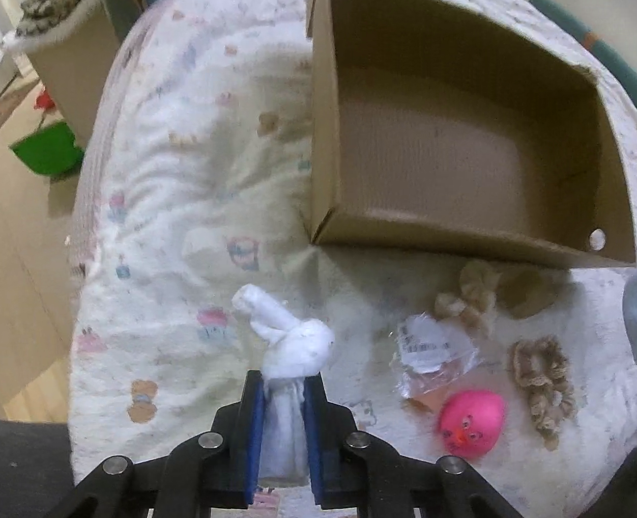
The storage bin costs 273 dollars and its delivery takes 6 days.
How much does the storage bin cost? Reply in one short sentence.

The storage bin costs 273 dollars.

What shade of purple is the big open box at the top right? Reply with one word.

Brown

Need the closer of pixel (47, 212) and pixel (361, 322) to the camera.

The nearer one is pixel (361, 322).

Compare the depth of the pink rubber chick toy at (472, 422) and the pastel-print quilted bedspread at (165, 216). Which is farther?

The pastel-print quilted bedspread.

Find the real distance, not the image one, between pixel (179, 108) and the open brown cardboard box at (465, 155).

26.5 cm or so.

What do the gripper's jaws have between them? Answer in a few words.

A knotted white cloth

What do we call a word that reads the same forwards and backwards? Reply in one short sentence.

It is called a palindrome.

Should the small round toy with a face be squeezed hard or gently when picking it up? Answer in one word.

Gently

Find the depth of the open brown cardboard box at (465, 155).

Somewhere near 25.7 cm.

